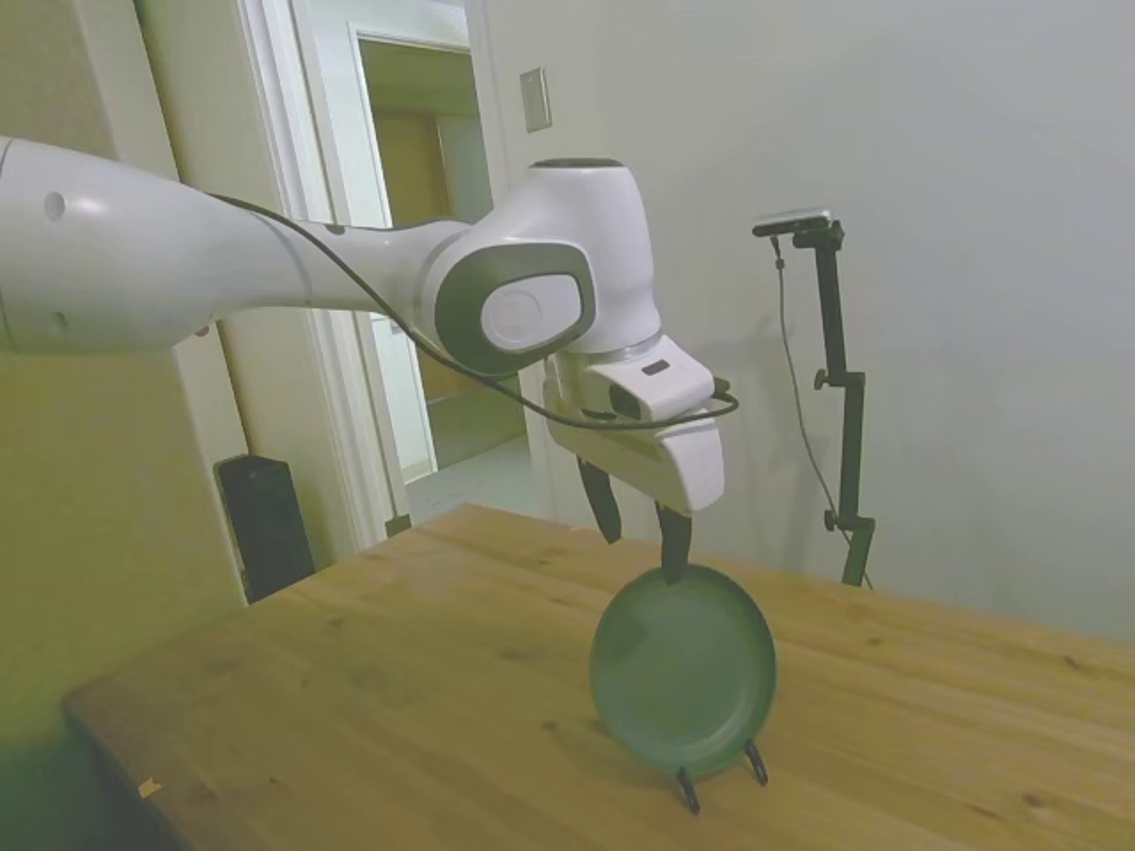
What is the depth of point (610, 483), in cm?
64.6
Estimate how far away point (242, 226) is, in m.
0.442
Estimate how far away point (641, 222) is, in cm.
48.4
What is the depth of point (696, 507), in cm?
51.0
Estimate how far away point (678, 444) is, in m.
0.488
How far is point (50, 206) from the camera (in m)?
0.326
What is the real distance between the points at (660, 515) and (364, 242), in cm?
30.9
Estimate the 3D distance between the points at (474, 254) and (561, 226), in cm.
6.3
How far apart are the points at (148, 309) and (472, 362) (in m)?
0.183
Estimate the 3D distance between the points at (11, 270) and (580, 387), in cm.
33.7
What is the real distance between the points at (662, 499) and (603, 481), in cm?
9.9
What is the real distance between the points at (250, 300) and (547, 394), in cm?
25.8
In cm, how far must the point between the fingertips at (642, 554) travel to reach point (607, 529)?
4.3
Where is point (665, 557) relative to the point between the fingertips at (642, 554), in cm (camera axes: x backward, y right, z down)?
5.5, 1.3, -0.7
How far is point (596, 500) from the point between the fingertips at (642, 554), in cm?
6.4
